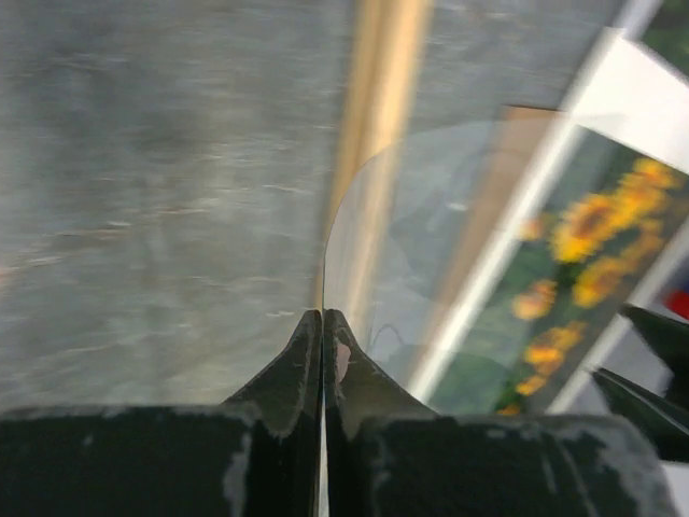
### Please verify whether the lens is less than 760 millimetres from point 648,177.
yep

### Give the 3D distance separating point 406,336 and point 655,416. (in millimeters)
215

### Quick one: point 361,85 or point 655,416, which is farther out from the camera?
point 655,416

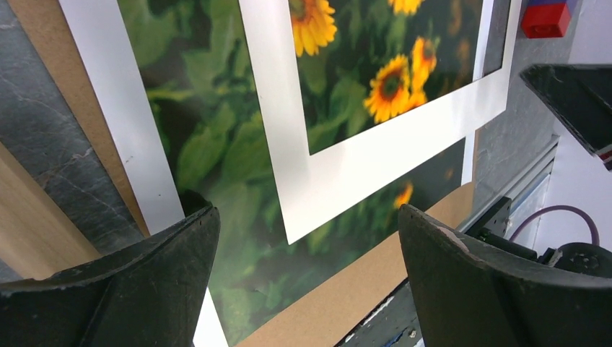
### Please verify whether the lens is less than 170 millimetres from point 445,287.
yep

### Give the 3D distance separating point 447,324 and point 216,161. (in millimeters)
112

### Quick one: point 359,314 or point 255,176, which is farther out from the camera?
point 359,314

